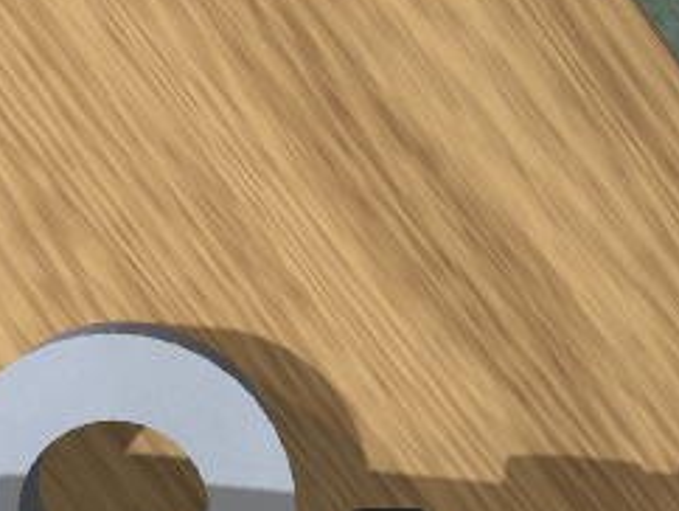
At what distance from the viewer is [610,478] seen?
176 millimetres

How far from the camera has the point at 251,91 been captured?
0.16m

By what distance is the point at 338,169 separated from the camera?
166 millimetres

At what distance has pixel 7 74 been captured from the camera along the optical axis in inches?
6.16

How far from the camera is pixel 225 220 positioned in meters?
0.16

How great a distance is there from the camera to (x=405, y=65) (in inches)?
6.59

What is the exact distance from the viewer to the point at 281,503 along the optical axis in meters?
0.15

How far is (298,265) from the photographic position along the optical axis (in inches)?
6.53

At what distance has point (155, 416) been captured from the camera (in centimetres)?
14.4
